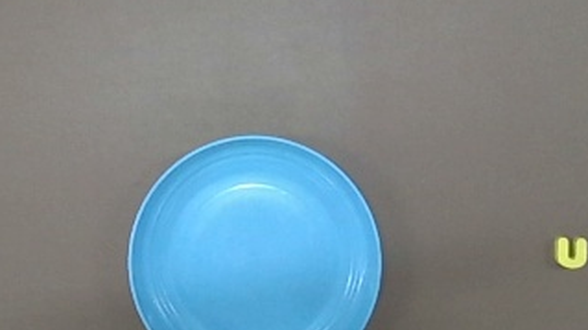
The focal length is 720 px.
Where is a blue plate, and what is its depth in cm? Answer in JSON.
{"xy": [257, 249], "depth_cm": 57.6}
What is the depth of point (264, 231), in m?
0.576
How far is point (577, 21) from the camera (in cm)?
57.9
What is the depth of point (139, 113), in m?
0.594
